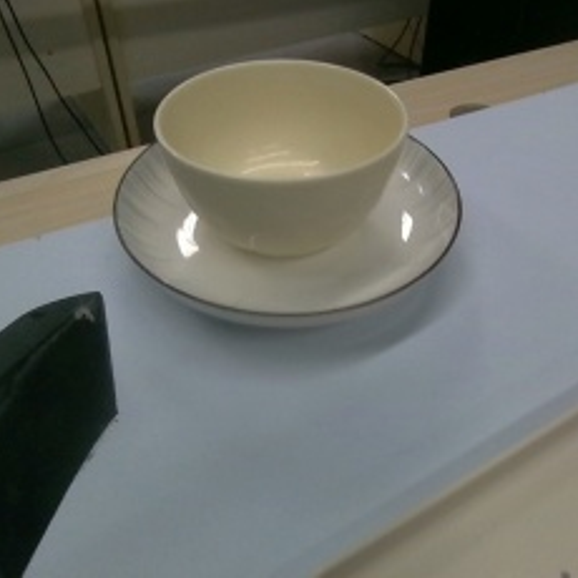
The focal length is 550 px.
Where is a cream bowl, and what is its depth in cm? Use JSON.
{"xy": [277, 131], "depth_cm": 31.6}
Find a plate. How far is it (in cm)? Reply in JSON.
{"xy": [315, 290], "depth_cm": 26.9}
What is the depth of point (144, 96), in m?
1.636
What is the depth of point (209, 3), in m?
1.361
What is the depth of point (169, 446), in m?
0.213
